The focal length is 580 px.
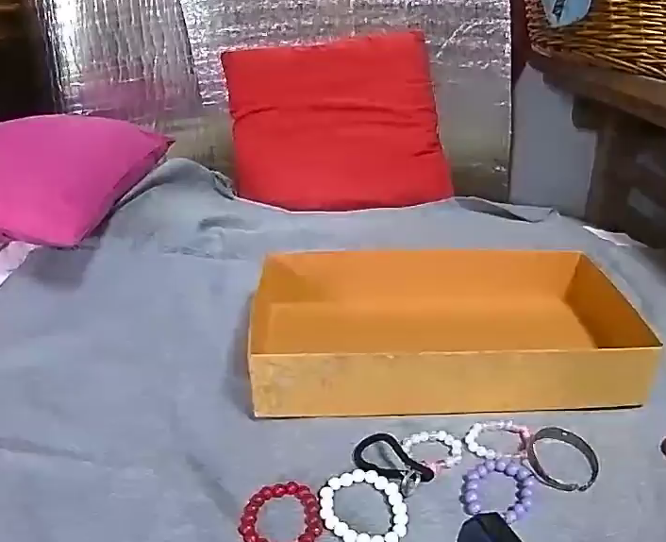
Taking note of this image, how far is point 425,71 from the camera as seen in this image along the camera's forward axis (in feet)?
3.744

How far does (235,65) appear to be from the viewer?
1124 millimetres

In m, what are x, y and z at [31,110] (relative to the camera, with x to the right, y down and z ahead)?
(-0.648, -0.380, 1.135)

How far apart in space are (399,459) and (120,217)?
56.6 cm

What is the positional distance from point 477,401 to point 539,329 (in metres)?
0.166

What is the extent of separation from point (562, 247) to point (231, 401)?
546 mm

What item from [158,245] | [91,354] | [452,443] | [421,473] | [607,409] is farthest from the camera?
[158,245]

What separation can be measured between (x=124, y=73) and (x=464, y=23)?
0.723 meters

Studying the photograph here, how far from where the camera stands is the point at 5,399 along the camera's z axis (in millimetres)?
487

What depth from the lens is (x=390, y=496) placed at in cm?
38.5

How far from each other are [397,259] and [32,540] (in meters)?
0.451

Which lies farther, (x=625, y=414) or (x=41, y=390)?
(x=41, y=390)

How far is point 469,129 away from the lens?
124.0 cm

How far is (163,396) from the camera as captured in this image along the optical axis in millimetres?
502

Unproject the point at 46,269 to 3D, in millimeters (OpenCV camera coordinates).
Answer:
(-390, -9, 729)

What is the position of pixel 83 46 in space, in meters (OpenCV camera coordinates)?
(-0.504, -0.498, 1.095)

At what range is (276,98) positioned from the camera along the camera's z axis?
43.35 inches

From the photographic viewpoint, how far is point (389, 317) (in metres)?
0.614

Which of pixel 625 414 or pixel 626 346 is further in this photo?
pixel 626 346

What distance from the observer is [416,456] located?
42.7 cm

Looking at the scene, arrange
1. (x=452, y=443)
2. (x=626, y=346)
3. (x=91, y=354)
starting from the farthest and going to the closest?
(x=91, y=354), (x=626, y=346), (x=452, y=443)

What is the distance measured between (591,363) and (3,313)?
0.672 m

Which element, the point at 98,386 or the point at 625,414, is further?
the point at 98,386
